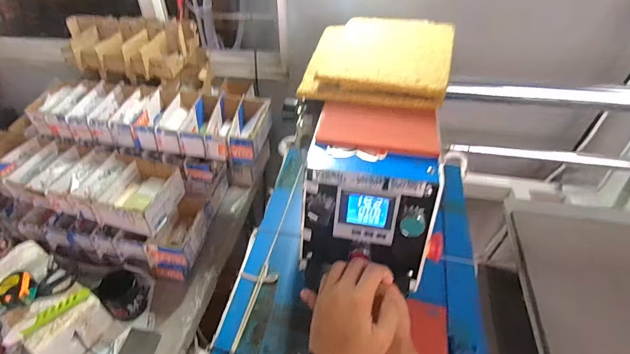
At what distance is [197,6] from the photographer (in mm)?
1193

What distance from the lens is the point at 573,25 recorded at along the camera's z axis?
3.086 feet

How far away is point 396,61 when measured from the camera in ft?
1.858

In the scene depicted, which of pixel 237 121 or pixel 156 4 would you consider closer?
pixel 237 121

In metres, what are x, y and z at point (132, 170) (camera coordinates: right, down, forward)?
(-0.458, -0.016, 0.876)

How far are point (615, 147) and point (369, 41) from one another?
849 mm

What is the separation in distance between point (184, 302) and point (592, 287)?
0.824m

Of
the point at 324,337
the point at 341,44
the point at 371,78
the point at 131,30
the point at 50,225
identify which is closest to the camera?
the point at 324,337

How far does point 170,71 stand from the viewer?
952 mm

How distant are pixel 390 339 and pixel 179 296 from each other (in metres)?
0.629

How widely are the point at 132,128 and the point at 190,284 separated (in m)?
0.403

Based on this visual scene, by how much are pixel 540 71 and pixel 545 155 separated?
21.9 cm

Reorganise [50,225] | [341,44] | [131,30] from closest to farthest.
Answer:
[341,44]
[50,225]
[131,30]

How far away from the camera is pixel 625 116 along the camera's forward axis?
3.339 feet

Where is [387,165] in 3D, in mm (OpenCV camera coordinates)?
(83, -13, 447)

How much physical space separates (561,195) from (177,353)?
1.107 metres

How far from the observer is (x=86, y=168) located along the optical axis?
0.880 metres

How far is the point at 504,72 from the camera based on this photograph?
1061 mm

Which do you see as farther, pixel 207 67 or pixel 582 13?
pixel 207 67

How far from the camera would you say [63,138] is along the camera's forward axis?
3.038 feet

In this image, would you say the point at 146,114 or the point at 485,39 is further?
the point at 485,39

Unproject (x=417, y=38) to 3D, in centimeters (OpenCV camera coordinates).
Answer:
(16.4, -22.8, 62.5)

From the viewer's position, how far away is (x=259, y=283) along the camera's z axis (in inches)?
25.41
